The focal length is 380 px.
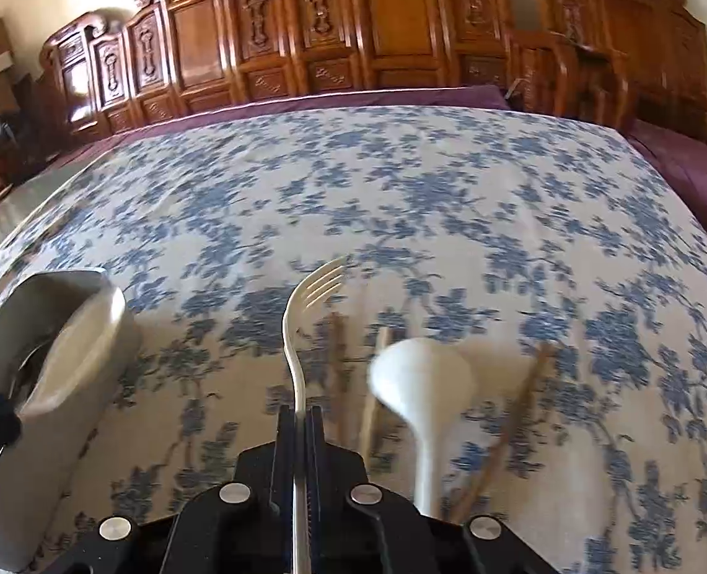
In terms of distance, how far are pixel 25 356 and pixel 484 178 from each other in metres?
0.450

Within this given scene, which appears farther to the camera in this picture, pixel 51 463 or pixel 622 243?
pixel 622 243

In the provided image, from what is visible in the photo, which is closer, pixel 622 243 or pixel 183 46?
pixel 622 243

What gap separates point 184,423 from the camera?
0.186 meters

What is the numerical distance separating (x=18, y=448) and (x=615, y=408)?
0.319 m

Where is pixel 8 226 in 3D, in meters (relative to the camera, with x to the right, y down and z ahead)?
(-0.651, -0.140, 0.504)

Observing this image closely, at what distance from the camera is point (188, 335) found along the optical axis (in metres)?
0.237

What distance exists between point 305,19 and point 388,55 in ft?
0.969

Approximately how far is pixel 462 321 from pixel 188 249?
237 mm

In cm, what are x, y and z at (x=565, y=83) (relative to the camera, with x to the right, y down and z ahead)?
(38.3, -36.2, 52.6)

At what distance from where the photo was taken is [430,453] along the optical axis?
0.153 metres

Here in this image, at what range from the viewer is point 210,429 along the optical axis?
183 mm

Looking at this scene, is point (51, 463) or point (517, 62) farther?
point (517, 62)

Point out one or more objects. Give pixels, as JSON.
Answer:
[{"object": "white plastic fork", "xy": [295, 312]}]

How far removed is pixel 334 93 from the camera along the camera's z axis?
1.091 m

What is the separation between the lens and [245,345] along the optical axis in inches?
8.87

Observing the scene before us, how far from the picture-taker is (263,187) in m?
0.385

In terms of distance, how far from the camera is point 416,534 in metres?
0.062
